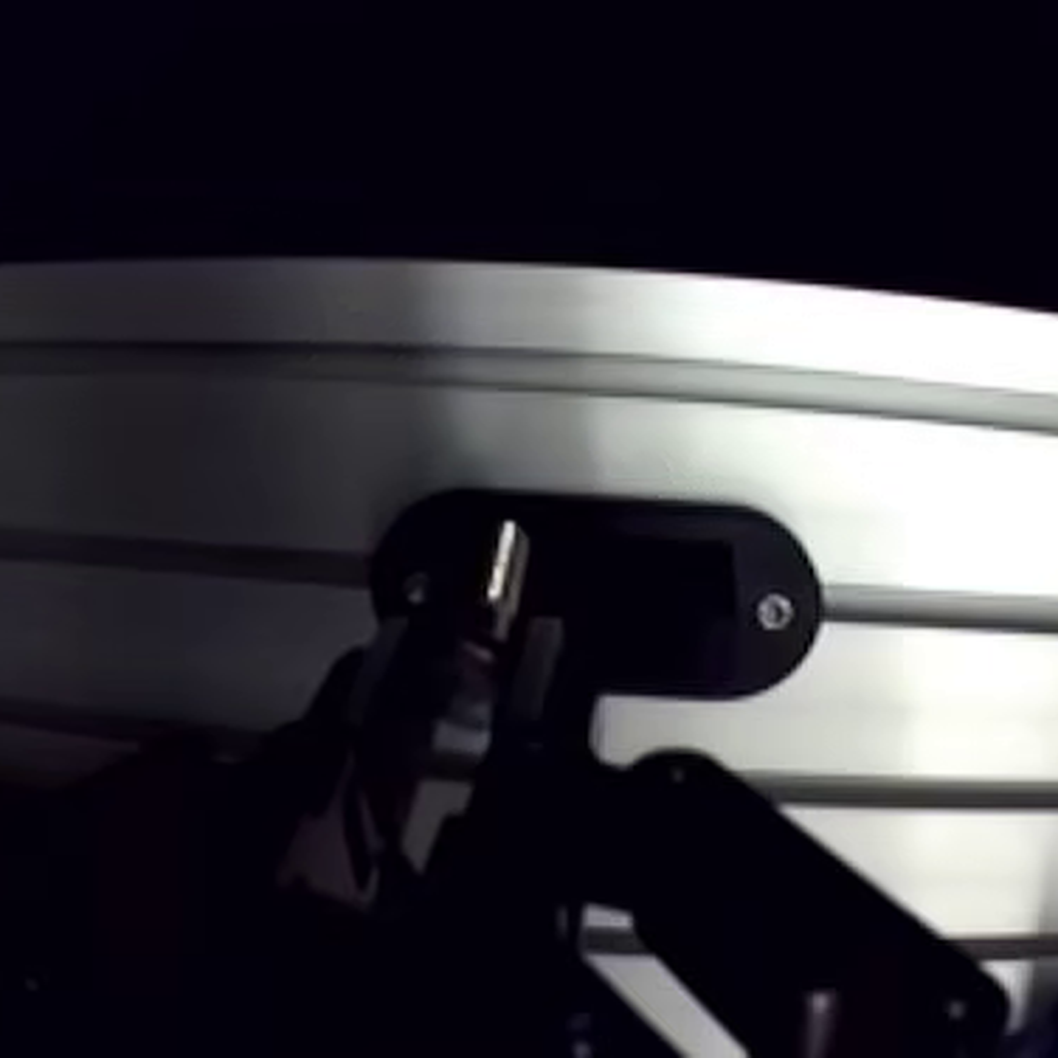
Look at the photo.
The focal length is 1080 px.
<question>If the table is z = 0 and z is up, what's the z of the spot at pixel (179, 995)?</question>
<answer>It's 0.17 m up.</answer>
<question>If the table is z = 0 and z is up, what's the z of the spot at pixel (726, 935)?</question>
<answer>Its height is 0.14 m.</answer>
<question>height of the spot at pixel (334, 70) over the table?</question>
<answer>Its height is 0.00 m.</answer>
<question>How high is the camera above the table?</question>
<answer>It's 0.24 m up.</answer>
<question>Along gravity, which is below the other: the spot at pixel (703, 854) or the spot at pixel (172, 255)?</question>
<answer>The spot at pixel (172, 255) is lower.</answer>
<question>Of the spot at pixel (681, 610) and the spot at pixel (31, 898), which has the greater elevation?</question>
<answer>The spot at pixel (31, 898) is higher.</answer>
